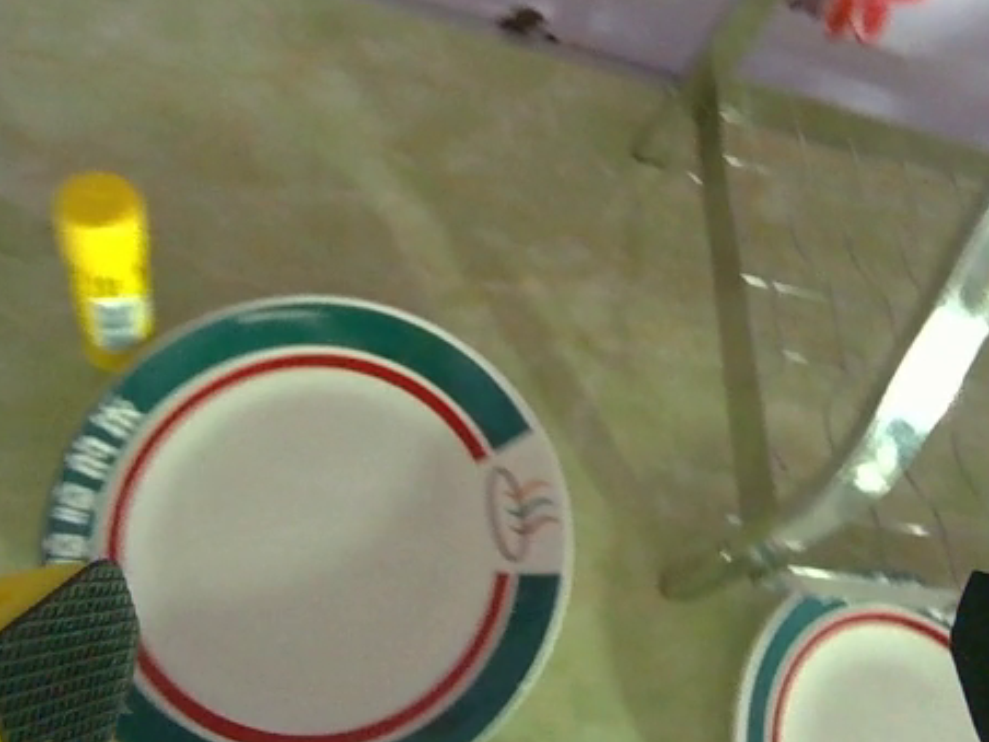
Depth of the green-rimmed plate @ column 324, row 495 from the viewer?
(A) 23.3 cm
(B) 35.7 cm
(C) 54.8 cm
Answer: B
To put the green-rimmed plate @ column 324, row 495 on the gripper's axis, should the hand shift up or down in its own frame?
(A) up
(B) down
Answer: B
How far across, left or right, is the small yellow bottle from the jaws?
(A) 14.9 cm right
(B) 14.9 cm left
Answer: B
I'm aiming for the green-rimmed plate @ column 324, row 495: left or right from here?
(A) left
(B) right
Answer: A
